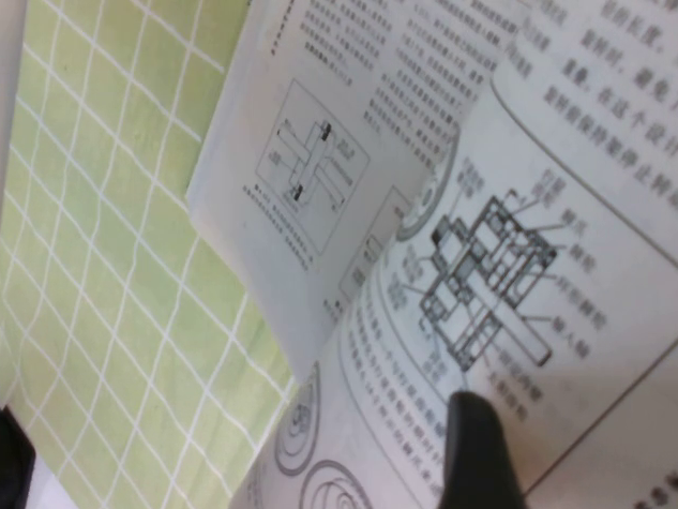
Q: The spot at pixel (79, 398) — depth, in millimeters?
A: About 449 mm.
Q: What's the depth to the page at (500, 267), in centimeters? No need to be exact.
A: About 13 cm.
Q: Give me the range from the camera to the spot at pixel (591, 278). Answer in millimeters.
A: About 111 mm.
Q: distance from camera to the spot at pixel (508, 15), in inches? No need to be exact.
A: About 8 in.
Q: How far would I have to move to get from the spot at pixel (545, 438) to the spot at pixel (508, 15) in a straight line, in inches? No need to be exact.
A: About 5 in.
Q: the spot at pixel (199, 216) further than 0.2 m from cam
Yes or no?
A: Yes.
